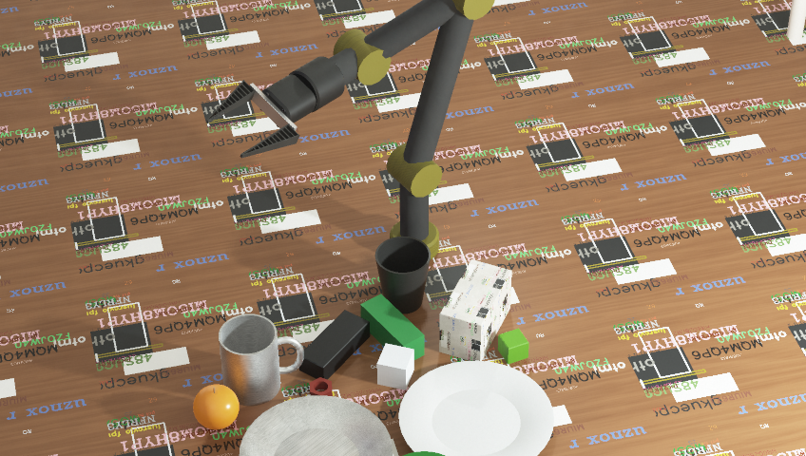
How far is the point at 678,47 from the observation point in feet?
10.779

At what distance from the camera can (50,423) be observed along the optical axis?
2.623 m

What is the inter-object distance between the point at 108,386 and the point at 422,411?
0.461m

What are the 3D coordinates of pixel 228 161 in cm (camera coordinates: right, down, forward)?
(-29.0, -11.0, 305.5)

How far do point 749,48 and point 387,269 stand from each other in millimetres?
935

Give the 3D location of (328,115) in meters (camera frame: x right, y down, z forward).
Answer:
(-0.128, -0.193, 3.147)

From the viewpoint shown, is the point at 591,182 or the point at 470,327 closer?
the point at 470,327

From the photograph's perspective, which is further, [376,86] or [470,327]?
[376,86]

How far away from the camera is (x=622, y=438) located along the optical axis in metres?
2.595

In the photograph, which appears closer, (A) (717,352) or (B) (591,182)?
(A) (717,352)

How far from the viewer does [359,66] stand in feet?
8.652

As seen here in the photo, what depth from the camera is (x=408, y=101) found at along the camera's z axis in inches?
125.00

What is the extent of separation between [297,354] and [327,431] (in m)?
0.122

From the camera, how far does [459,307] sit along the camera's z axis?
2.679 meters

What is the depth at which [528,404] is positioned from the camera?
103.59 inches

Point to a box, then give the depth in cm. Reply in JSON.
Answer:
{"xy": [474, 311], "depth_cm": 267.3}

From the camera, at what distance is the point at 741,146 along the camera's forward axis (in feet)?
10.096

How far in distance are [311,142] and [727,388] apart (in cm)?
84.6
